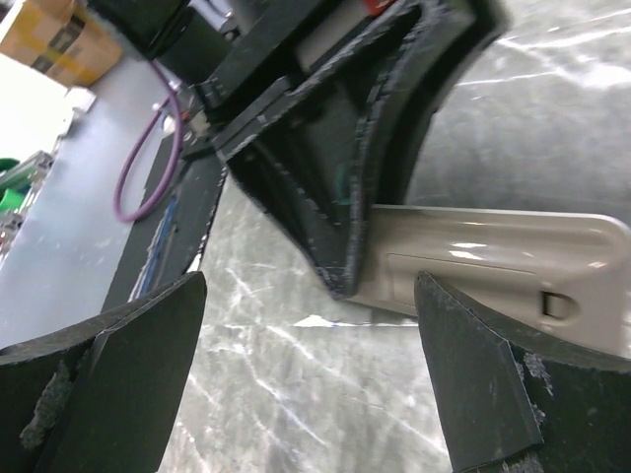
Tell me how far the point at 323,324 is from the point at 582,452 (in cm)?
15.5

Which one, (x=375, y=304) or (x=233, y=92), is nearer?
(x=233, y=92)

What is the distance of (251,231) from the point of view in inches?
10.90

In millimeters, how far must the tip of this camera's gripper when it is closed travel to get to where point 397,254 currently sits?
37

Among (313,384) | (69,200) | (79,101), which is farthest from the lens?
(79,101)

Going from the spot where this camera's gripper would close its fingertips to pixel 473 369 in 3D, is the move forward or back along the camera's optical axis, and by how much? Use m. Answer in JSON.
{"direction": "back", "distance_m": 0.059}

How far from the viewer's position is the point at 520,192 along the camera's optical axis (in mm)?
176

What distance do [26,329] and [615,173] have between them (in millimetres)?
546

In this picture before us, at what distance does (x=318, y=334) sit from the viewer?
0.678ft

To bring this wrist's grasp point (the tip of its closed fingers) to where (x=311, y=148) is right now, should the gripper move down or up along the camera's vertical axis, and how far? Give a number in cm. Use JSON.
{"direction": "up", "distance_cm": 5.0}

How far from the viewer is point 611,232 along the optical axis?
0.376 ft

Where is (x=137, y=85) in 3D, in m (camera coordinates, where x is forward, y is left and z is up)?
(0.570, 0.274, 0.221)

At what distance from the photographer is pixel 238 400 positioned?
0.719 ft

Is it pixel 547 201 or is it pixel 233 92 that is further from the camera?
pixel 547 201

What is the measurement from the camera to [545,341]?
3.20 inches

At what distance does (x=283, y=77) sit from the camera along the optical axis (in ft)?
0.40

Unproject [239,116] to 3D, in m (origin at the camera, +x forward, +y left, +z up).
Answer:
(0.140, 0.030, 0.043)

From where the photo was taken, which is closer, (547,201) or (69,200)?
(547,201)

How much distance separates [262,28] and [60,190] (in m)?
0.60

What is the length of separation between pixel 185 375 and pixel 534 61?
0.22m

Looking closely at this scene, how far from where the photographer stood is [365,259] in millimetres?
163

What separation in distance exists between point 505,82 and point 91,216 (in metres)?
0.46

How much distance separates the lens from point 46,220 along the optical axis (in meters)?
0.56

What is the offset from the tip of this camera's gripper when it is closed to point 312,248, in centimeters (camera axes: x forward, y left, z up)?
(1.9, -0.1, 1.2)

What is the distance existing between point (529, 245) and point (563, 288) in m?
0.02

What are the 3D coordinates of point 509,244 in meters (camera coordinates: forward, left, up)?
(0.131, -0.063, -0.004)

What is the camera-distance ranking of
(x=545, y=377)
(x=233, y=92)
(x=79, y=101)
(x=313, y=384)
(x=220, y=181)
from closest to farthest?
(x=545, y=377)
(x=233, y=92)
(x=313, y=384)
(x=220, y=181)
(x=79, y=101)
